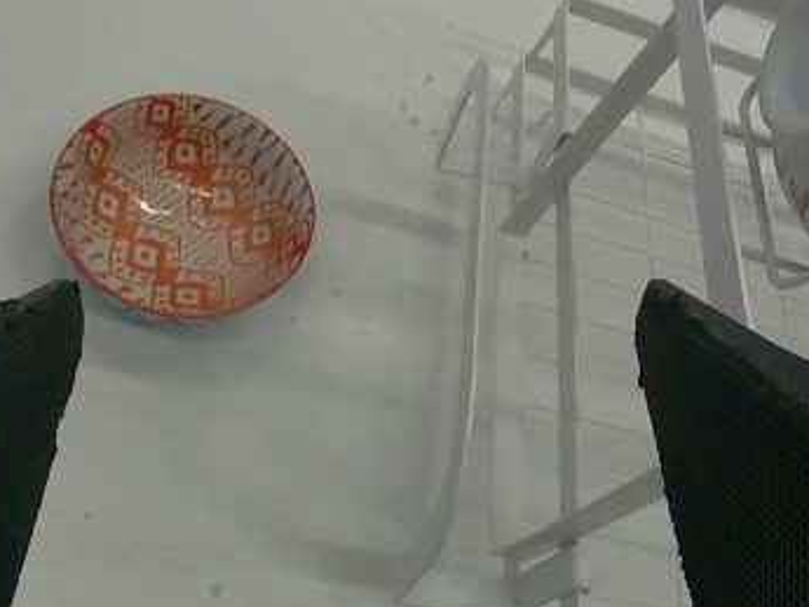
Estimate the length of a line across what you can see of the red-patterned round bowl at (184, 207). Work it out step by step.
Real size ≈ 11.0 cm
Edge pixels: (97, 290), (263, 124)
Apparent size = √((263 − 97)² + (290 − 124)²) = 235 px
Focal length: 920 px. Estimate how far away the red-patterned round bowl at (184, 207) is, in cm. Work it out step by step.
Depth = focal length × real size / apparent size = 920 × 11.0 / 235 = 43.1 cm
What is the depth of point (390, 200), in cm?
51.6
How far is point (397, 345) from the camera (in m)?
0.467
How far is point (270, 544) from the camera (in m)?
0.394
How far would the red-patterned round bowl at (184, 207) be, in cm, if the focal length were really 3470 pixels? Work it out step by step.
Depth = focal length × real size / apparent size = 3470 × 11.0 / 235 = 162.4 cm
